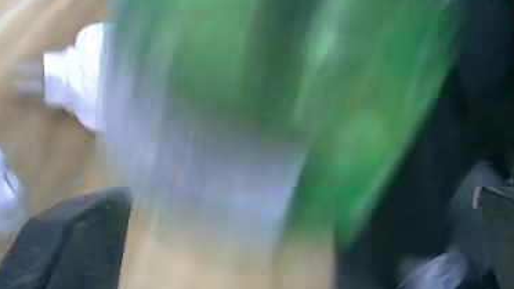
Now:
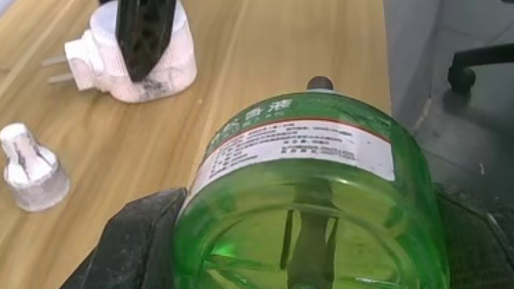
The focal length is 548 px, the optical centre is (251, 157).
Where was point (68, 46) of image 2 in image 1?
[47, 58]
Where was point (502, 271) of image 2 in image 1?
on the gripper
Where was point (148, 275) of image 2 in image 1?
on the gripper
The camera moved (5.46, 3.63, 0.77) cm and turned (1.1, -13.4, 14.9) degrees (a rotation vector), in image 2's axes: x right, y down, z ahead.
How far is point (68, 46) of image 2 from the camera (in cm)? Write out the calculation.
Match in image 1: (47, 58)
Lens distortion: small
Corrected for the turn = (47, 58) rotated by (-1.1, 13.4, -14.9) degrees = (167, 111)
Shift in x = 167 - 68 = 99 px
Pixels from centre = 167 - 251 = -84 px
Depth = (focal length * move right - pixels from centre * move ahead) / shift = (548 * 5.46 - (-84) * 0.77) / 99 = (2992.08 - (-64.68)) / 99 = 3056.76 / 99 = 30.9 cm
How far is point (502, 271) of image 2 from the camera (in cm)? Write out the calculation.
Match in image 1: it moves with the camera, so can't triangulate
Depth by eye ~ 6.8 cm
